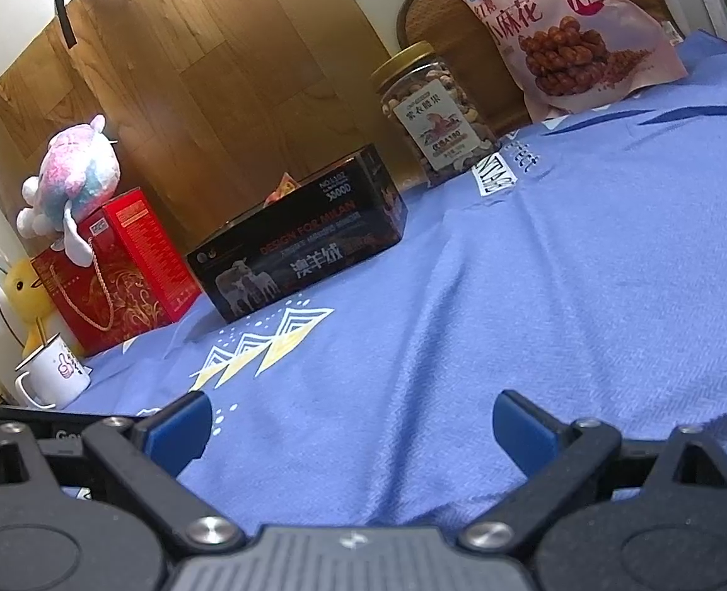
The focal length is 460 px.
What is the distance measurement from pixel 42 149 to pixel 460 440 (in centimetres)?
80.8

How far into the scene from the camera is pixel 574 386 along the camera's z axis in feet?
0.54

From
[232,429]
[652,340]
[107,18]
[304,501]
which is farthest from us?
[107,18]

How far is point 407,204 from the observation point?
0.52 meters

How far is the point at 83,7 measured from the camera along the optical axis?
528mm

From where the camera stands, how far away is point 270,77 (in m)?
0.57

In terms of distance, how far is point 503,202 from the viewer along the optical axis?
339mm

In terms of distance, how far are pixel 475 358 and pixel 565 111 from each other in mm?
383

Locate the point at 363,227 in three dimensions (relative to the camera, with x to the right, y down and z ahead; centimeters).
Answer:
(0.0, -5.9, 40.6)

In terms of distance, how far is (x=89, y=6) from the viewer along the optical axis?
0.53 m

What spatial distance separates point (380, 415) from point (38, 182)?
24.90 inches

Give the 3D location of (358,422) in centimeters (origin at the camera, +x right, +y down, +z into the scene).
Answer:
(-0.2, 6.2, 22.3)

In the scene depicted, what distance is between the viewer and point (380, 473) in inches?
6.96

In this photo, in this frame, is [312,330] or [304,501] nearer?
[304,501]

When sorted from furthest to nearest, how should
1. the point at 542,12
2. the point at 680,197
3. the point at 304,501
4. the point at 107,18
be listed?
1. the point at 107,18
2. the point at 542,12
3. the point at 680,197
4. the point at 304,501

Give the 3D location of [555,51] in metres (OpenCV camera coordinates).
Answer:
(0.202, -0.253, 0.413)

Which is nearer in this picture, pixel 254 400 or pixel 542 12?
pixel 254 400

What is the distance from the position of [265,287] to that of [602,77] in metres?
0.40

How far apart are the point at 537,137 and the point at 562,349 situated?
0.31 meters

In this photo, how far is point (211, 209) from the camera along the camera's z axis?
67.4 centimetres

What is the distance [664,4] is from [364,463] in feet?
2.22

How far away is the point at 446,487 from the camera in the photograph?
162 millimetres

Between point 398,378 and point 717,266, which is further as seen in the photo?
point 398,378
